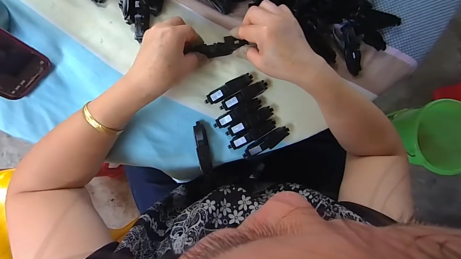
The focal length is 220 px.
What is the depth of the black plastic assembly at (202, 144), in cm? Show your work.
Edge pixels: (197, 121), (208, 174)
Physical size ≈ 8.3 cm
Size in the image = √((208 - 197)² + (174 - 121)²) = 54 px
Depth = focal length · physical size / size in the image = 220 · 8.3 / 54 = 33.8 cm
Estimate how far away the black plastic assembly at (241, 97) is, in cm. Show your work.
Edge pixels: (220, 107), (267, 83)
Physical size ≈ 8.1 cm
Size in the image = √((267 - 220)² + (107 - 83)²) = 53 px
Depth = focal length · physical size / size in the image = 220 · 8.1 / 53 = 33.6 cm
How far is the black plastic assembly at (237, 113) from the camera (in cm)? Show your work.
Edge pixels: (214, 126), (260, 100)
Physical size ≈ 8.2 cm
Size in the image = √((260 - 214)² + (126 - 100)²) = 53 px
Depth = focal length · physical size / size in the image = 220 · 8.2 / 53 = 34.0 cm
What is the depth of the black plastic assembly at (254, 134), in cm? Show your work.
Edge pixels: (228, 147), (275, 123)
Physical size ≈ 8.1 cm
Size in the image = √((275 - 228)² + (147 - 123)²) = 53 px
Depth = focal length · physical size / size in the image = 220 · 8.1 / 53 = 33.6 cm
